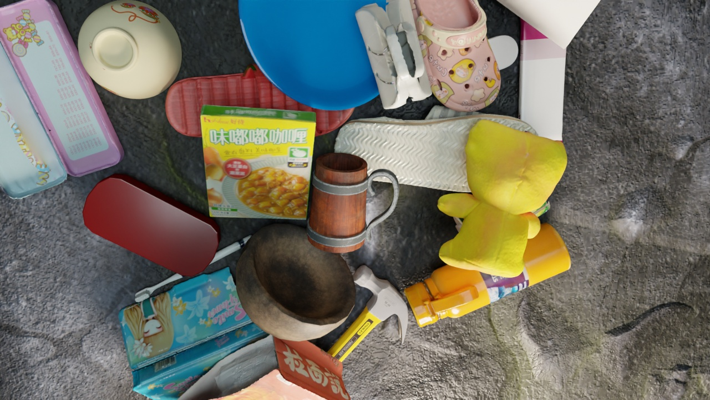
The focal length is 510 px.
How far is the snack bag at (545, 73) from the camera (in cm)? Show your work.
Edge pixels: (522, 20), (561, 140)
Actual size parallel to the image plane ≈ 17.4 cm
Size in pixels = sqrt((561 - 522)^2 + (140 - 20)^2) = 126 px
Depth = focal length * actual size / size in pixels = 510 * 17.4 / 126 = 70.4 cm
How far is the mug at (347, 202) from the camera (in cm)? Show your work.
Edge pixels: (349, 154), (349, 252)
Actual size parallel to the image plane ≈ 12.9 cm
Size in pixels = 252 - 154 = 98 px
Depth = focal length * actual size / size in pixels = 510 * 12.9 / 98 = 67.1 cm
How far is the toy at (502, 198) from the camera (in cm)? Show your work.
Edge pixels: (525, 132), (467, 270)
Actual size parallel to the image plane ≈ 18.8 cm
Size in pixels = sqrt((525 - 467)^2 + (270 - 132)^2) = 150 px
Depth = focal length * actual size / size in pixels = 510 * 18.8 / 150 = 63.9 cm
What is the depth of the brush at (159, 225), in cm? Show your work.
Edge pixels: (88, 193), (214, 256)
Actual size parallel to the image plane ≈ 18.6 cm
Size in pixels = sqrt((214 - 88)^2 + (256 - 193)^2) = 141 px
Depth = focal length * actual size / size in pixels = 510 * 18.6 / 141 = 67.3 cm
